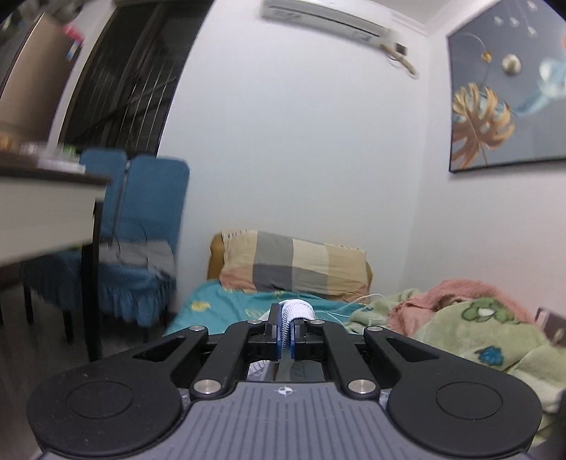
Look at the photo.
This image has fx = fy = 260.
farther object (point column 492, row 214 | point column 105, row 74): point column 105, row 74
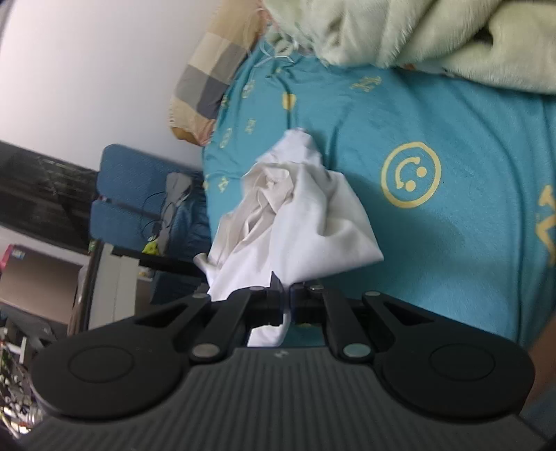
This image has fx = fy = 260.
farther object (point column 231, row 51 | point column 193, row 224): point column 193, row 224
